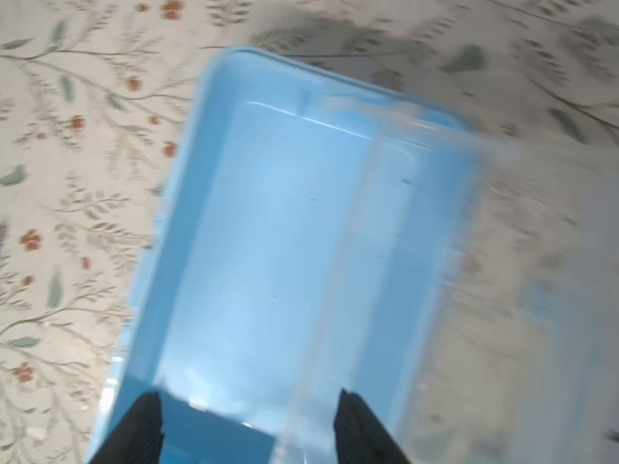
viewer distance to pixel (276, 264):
27.4 centimeters
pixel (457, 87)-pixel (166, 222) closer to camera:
Pixel (166, 222)
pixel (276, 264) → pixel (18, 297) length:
20.4 centimeters
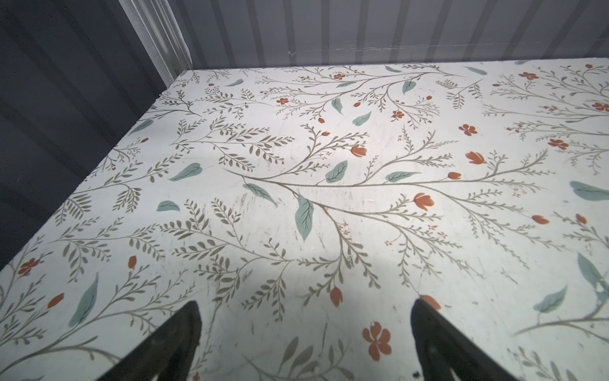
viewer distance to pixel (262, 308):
13.9 centimeters
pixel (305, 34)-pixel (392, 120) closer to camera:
Pixel (392, 120)
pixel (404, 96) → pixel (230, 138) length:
21.7 centimeters
